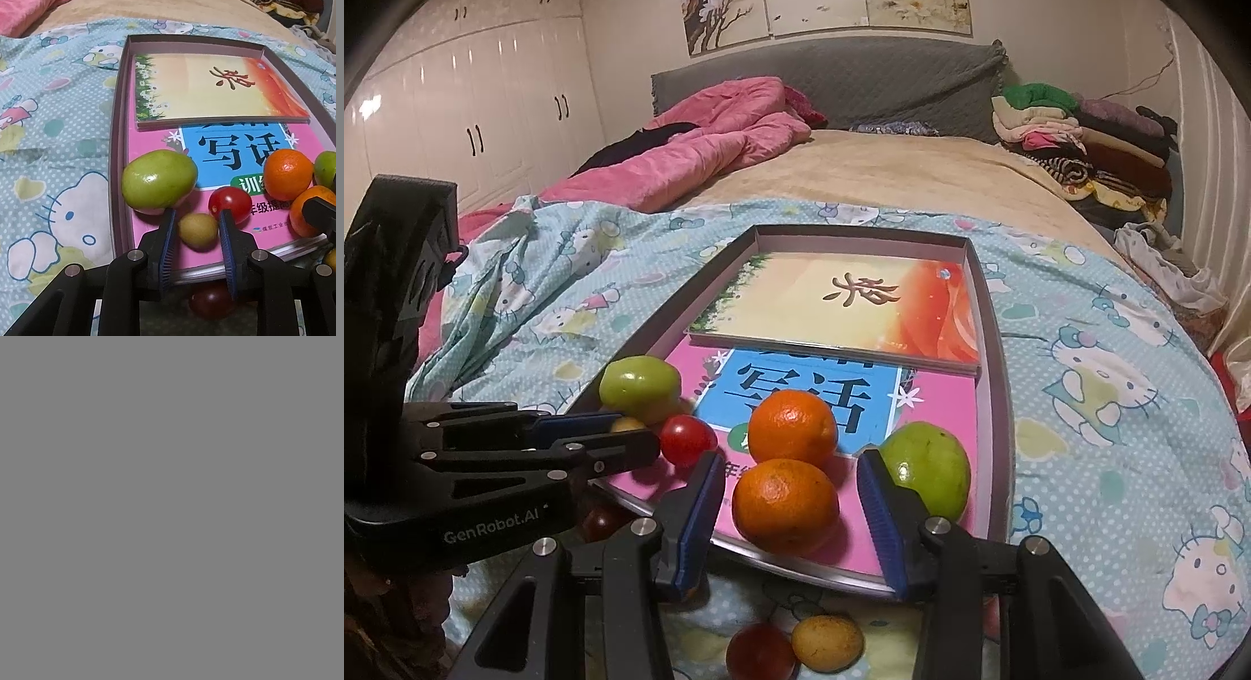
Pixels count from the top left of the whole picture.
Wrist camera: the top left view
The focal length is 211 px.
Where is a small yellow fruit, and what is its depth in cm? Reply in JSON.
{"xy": [197, 231], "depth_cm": 11.8}
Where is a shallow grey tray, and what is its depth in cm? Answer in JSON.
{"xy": [119, 118], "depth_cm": 16.7}
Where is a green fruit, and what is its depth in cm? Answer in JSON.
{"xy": [159, 182], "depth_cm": 11.8}
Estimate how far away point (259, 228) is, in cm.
14.7
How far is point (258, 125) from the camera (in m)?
0.214
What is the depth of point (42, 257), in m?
0.096
